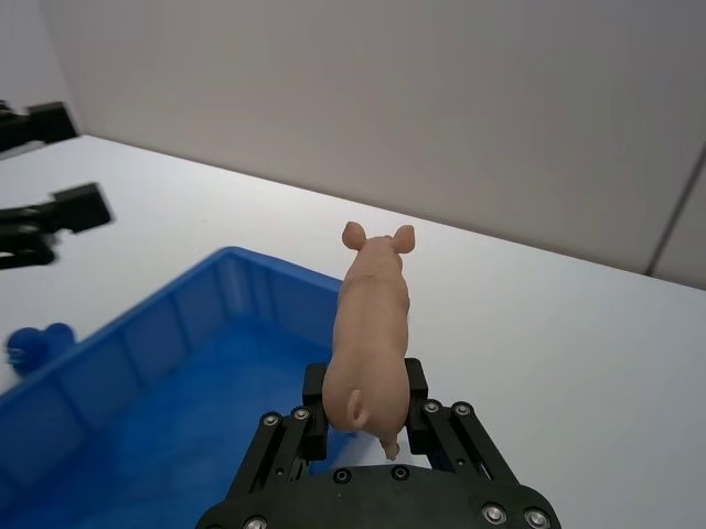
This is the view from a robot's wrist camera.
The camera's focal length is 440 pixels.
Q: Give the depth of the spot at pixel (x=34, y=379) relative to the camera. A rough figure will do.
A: The depth is 26 cm.
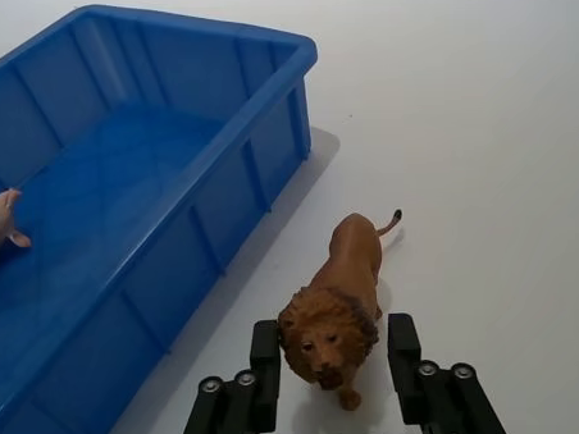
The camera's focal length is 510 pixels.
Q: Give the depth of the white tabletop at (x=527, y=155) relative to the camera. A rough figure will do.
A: The depth is 29 cm.
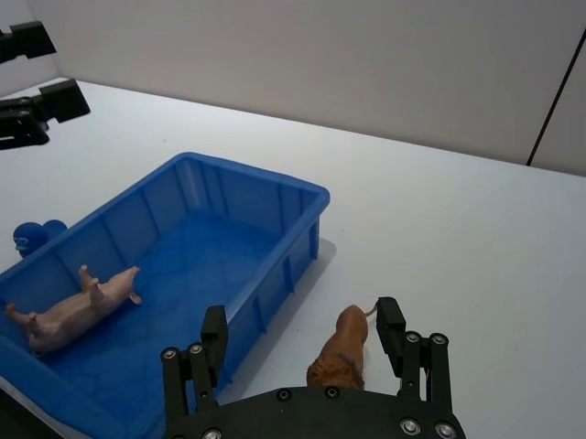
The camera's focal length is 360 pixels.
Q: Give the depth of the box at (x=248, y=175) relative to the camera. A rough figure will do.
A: The depth is 35 cm.
